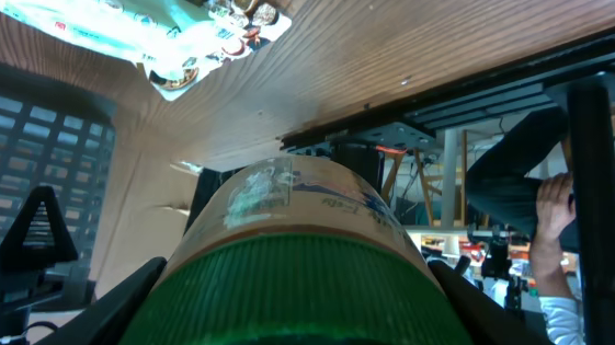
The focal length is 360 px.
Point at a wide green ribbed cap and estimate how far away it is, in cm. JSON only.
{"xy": [282, 289], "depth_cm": 5.7}
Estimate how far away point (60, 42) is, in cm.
37.3
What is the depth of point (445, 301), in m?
0.07
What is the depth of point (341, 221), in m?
0.07
